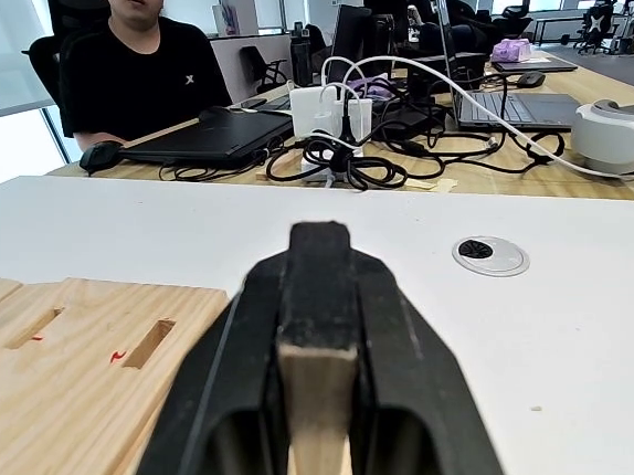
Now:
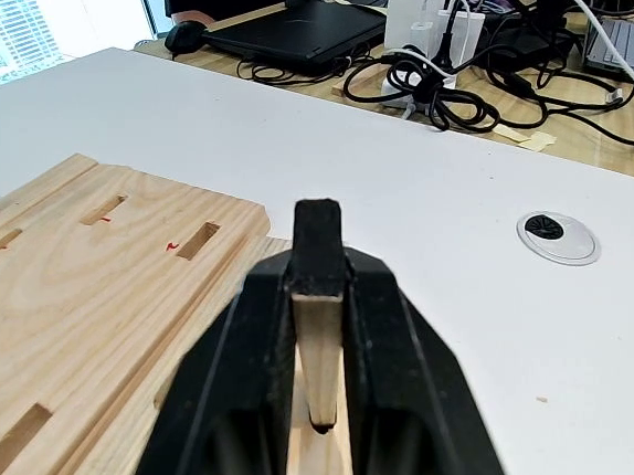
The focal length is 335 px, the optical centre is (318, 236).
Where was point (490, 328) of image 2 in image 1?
[463, 351]
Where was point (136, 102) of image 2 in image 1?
[50, 219]
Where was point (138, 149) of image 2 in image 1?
[55, 263]
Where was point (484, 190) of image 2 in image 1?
[414, 230]
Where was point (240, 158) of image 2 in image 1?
[173, 249]
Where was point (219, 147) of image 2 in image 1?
[148, 244]
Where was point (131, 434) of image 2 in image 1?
out of view
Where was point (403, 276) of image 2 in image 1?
hidden
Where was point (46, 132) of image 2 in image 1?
out of view
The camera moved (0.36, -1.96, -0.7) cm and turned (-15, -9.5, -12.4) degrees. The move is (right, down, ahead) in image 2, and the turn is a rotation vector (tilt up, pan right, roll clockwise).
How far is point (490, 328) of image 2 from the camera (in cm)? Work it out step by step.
Same point in image 1: (463, 351)
Lens distortion: small
Corrected for the turn = (463, 351) rotated by (15, 9.5, 12.4) degrees = (502, 299)
Parallax in y = 299 - 328 = -29 px
Pixels from centre = 299 - 236 = 63 px
Depth = (focal length * move down - pixels from centre * move ahead) / parallax = (335 * (-1.96) - 63 * (-0.7)) / (-29) = (-656.6 - (-44.1)) / (-29) = -612.5 / (-29) = 21.1 cm
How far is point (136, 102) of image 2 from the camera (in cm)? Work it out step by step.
Same point in image 1: (50, 219)
Lens distortion: small
Corrected for the turn = (50, 219) rotated by (15, 9.5, 12.4) degrees = (135, 85)
Parallax in y = 85 - 102 = -17 px
Pixels from centre = 85 - 236 = -151 px
Depth = (focal length * move down - pixels from centre * move ahead) / parallax = (335 * (-1.96) - (-151) * (-0.7)) / (-17) = (-656.6 - 105.7) / (-17) = -762.3 / (-17) = 44.8 cm
